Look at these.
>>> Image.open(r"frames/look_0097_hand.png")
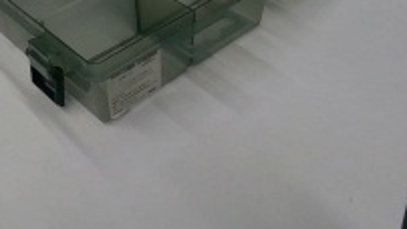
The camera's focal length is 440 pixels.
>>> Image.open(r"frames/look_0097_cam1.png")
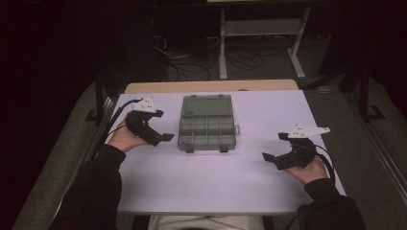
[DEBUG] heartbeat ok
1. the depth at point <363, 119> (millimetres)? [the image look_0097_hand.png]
240 mm.
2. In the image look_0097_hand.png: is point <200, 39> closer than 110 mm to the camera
No.
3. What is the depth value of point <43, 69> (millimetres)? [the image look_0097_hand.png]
217 mm.
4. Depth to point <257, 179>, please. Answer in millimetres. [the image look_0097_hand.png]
209 mm.
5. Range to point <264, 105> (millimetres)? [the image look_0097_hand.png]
244 mm.
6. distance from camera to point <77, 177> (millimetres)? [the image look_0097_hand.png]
202 mm.
